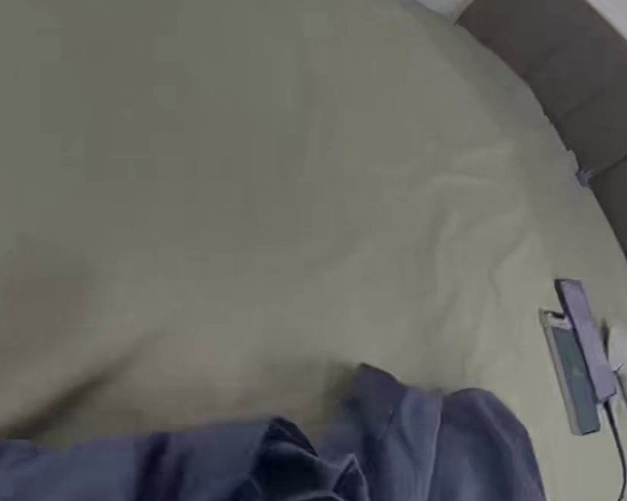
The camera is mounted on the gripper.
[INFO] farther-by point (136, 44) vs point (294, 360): 6 cm.
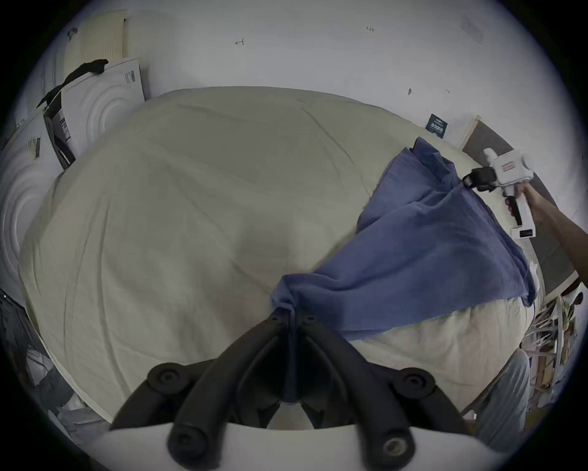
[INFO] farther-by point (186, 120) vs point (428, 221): 11 cm.
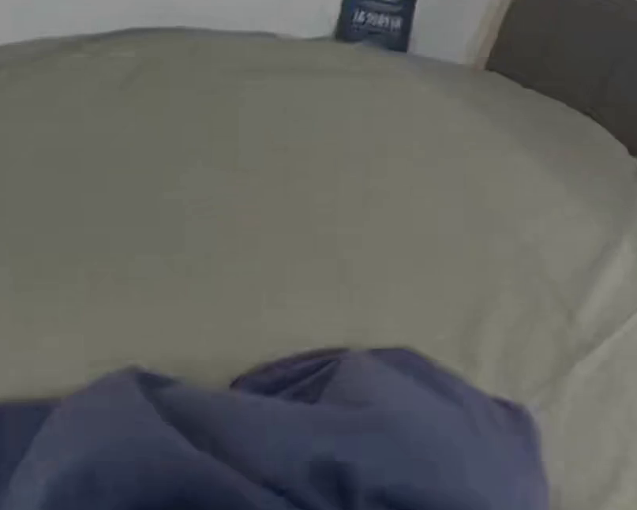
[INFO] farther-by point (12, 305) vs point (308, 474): 9 cm.
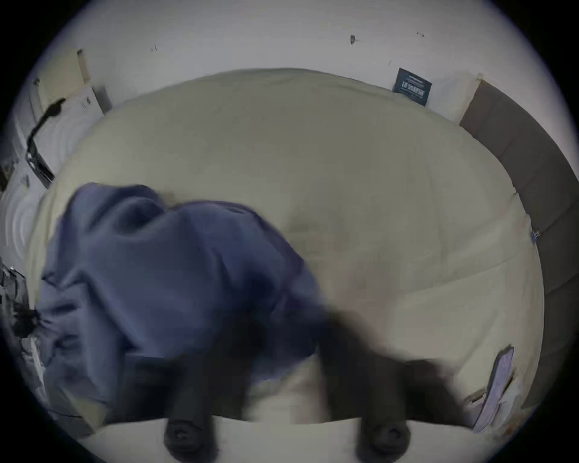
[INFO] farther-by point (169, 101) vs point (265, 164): 15 cm.
